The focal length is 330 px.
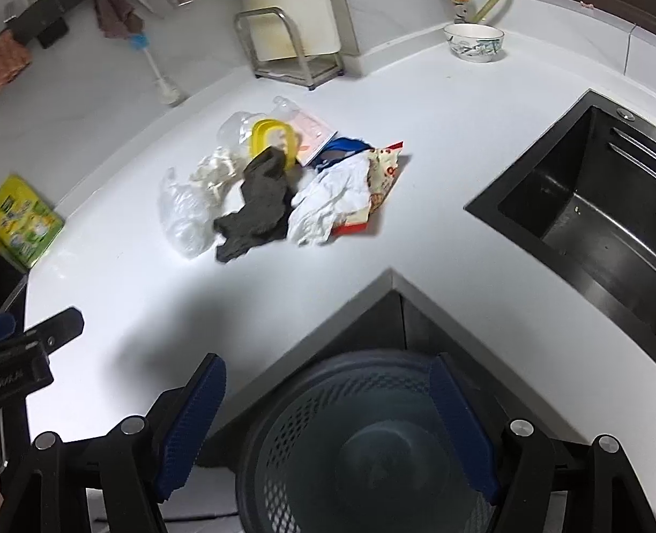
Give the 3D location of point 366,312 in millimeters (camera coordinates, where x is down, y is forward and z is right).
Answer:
(44, 318, 37)

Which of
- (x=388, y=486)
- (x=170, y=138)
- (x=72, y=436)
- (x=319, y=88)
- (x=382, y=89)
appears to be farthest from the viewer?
(x=170, y=138)

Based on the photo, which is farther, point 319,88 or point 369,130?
point 319,88

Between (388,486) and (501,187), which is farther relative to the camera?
(388,486)

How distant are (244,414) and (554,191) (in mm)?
503

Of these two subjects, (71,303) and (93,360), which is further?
(71,303)

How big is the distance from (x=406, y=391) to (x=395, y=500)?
20.8 cm

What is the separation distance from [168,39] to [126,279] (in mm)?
484

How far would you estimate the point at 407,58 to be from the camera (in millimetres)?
534

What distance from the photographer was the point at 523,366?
19.7cm

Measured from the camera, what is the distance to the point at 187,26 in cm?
48.3

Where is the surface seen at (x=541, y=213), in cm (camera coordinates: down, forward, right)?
(-7.9, 39.7, 30.5)

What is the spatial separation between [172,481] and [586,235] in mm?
636

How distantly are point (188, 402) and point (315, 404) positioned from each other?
0.277m

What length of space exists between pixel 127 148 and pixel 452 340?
2.205 ft

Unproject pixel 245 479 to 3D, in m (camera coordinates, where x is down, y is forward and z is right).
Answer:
(0.199, 0.256, -0.078)

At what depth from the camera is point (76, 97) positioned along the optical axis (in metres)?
0.430

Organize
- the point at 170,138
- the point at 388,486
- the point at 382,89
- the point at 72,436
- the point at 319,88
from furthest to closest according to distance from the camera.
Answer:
the point at 170,138, the point at 319,88, the point at 382,89, the point at 388,486, the point at 72,436

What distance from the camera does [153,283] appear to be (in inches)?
13.24

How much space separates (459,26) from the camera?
1.578 feet

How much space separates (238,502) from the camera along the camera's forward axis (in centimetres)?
24.4

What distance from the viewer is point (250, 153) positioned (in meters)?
0.393

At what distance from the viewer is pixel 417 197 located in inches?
12.32
